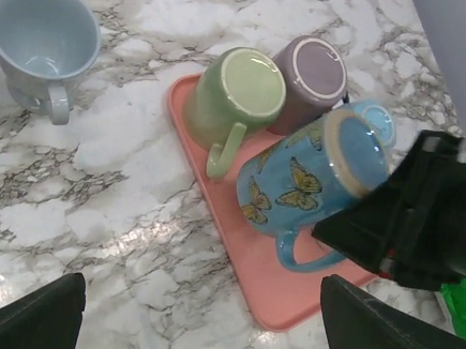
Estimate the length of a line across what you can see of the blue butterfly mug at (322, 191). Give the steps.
Actual span ≈ 13.0 cm
Opposite edges: (261, 231), (385, 152)
Span in pixels = √((385 − 261)² + (231 − 152)²) = 147 px
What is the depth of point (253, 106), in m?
0.404
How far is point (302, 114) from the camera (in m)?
0.464
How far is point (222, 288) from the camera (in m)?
0.459
